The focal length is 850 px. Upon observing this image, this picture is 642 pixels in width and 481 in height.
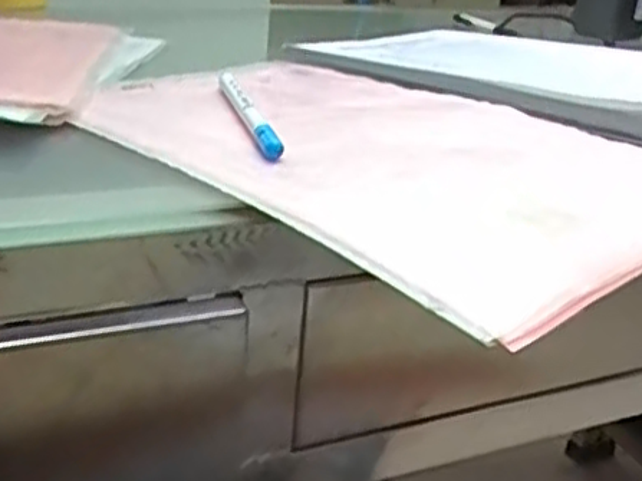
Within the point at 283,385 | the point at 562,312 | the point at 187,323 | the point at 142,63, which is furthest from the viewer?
the point at 142,63

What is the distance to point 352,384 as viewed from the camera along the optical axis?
15.60 inches

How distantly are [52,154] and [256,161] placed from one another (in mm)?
101

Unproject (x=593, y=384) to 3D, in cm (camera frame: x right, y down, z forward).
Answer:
(15.2, 8.0, 48.3)

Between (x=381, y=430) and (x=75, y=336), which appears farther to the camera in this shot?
(x=381, y=430)

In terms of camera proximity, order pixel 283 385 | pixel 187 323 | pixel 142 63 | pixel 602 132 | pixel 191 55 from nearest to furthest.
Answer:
pixel 187 323 → pixel 283 385 → pixel 602 132 → pixel 142 63 → pixel 191 55

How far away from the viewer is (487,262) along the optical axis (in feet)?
1.03

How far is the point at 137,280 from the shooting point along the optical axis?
330mm

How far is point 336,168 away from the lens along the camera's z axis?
373mm

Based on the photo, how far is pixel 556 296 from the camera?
11.67 inches

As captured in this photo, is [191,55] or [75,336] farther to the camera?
[191,55]

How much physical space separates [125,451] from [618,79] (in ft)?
1.53

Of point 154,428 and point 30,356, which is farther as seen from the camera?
point 154,428

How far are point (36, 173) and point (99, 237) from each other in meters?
0.09

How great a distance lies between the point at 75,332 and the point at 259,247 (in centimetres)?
8.0

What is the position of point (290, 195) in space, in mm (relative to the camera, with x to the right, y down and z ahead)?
(-12, -18, 344)

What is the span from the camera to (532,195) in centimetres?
36.7

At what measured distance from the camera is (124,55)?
1.854 feet

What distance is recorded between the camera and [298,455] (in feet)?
1.31

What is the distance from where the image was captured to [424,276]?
295 mm

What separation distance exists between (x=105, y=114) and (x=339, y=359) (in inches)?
6.94

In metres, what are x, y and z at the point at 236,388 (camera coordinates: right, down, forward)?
(-0.036, 0.063, 0.362)

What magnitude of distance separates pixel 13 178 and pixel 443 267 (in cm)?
21.5
